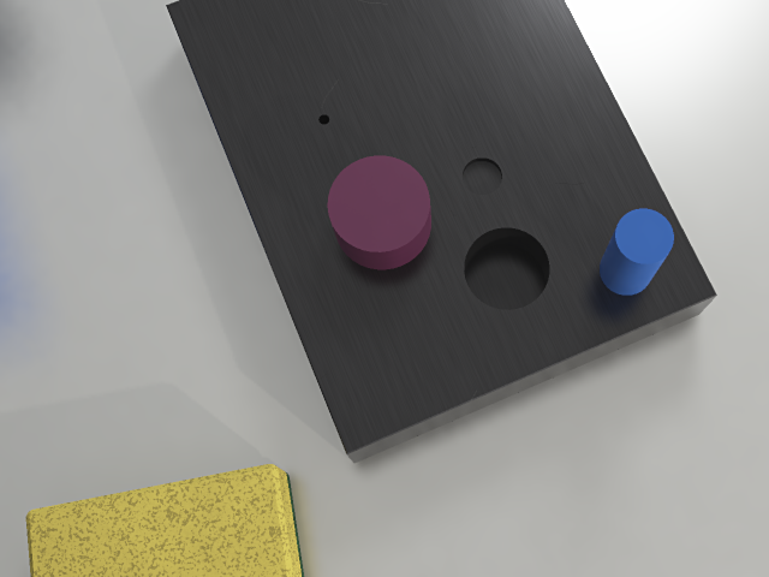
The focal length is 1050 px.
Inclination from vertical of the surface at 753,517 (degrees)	90°
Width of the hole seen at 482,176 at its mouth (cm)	1.6 cm
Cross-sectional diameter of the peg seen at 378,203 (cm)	3.9 cm
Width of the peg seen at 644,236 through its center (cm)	2.1 cm
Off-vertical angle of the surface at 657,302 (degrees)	90°
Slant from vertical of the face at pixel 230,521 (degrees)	90°
